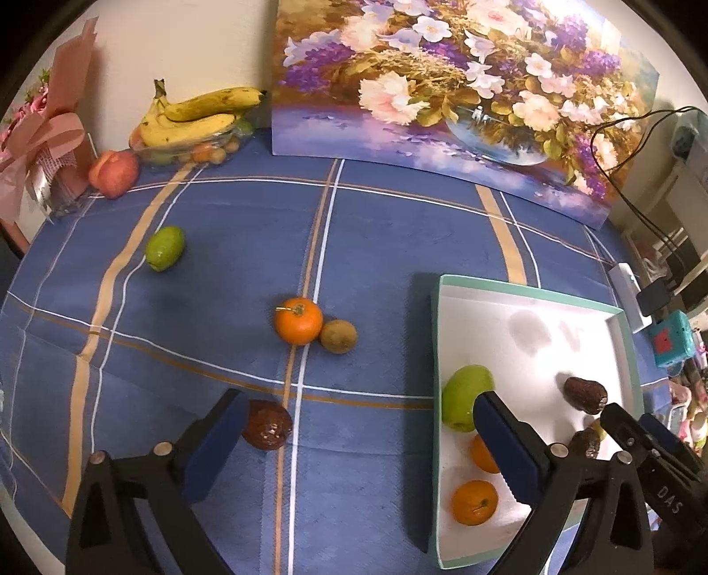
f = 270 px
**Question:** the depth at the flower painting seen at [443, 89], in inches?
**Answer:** Its depth is about 9.4 inches.

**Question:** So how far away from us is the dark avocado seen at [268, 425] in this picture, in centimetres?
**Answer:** Estimated at 15.4 centimetres.

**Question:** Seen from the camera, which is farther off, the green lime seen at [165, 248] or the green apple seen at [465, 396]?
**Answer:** The green lime is the more distant one.

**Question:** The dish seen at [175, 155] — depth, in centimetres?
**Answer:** I'd say 28.8 centimetres.

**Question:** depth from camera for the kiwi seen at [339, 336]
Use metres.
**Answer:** About 0.193 metres.

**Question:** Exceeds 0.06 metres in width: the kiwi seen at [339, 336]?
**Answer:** no

